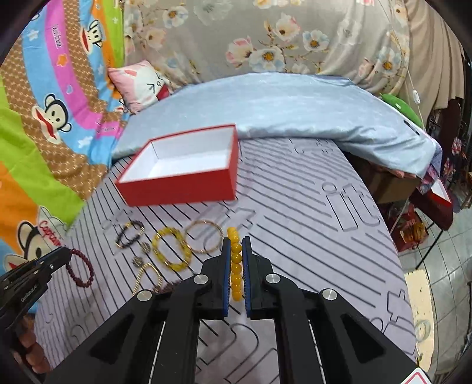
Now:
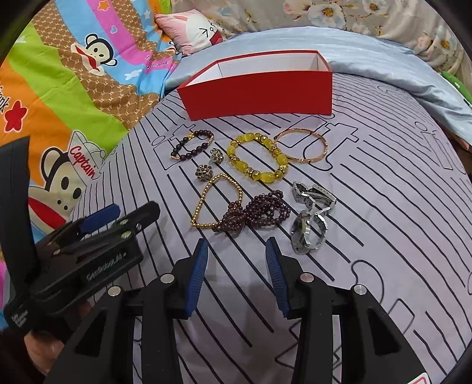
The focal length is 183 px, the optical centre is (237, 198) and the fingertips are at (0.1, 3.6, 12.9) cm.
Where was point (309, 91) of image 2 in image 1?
[212, 185]
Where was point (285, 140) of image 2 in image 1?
[192, 232]
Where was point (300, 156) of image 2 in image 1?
[201, 247]
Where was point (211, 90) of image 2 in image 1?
[139, 187]
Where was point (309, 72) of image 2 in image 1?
[211, 172]
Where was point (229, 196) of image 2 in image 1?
[154, 280]
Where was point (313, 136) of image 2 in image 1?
[213, 226]
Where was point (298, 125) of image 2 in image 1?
[204, 216]
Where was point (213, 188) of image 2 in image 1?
[144, 273]
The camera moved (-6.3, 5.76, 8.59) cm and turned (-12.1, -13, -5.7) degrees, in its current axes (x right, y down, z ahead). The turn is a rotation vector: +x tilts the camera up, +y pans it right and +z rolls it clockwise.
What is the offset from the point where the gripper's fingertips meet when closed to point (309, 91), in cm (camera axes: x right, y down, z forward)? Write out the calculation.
Same point in image 1: (212, 185)
Lens distortion: too large to triangulate
Depth by eye ≈ 19.3 cm
Right of the camera ≈ 9.4 cm
Down from the camera ≈ -13.9 cm
From the fingertips = (right, down, depth) - fingertips = (9.4, -13.9, 19.3) - (0.1, 3.6, 12.9) = (9.3, -17.5, 6.4) cm
Between the fingers? no
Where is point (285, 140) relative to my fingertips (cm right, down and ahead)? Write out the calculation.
Same point in image 1: (192, 232)
Lens distortion: too large to triangulate
Depth by eye ≈ 20.3 cm
Right of the camera ≈ 5.7 cm
Down from the camera ≈ -6.9 cm
From the fingertips = (right, down, depth) - fingertips = (5.7, -6.9, 20.3) - (0.1, 3.6, 12.9) = (5.6, -10.5, 7.4) cm
Between the fingers? no
